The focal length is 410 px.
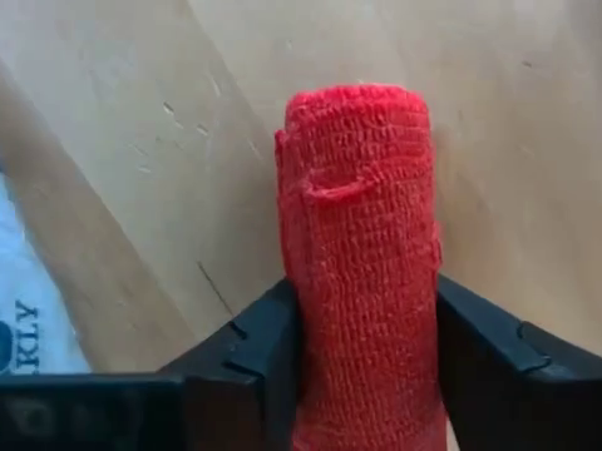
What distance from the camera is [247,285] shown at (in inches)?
4.53

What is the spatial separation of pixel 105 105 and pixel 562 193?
131mm

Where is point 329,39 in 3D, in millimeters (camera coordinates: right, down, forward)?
(8, -50, 109)

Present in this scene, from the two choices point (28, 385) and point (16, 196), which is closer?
point (28, 385)

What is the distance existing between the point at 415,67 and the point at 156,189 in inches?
3.07

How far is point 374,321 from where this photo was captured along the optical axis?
8.1 centimetres

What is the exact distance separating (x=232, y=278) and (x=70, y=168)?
50 mm

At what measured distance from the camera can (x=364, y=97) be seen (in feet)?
0.264

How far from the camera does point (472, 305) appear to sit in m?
0.080

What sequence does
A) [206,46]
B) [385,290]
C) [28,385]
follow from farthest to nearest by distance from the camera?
[206,46] → [385,290] → [28,385]

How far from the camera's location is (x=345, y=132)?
8.0 centimetres

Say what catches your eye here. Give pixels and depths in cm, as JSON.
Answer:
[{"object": "red wrapped tube", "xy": [360, 238], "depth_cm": 8.1}]

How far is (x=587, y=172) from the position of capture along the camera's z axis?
11.7 cm

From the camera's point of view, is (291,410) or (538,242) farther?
(538,242)

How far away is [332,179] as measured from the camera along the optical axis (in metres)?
0.082

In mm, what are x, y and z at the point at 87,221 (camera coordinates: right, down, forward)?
(-55, -1, 110)

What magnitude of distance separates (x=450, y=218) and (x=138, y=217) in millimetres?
87

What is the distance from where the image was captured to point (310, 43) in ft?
0.357
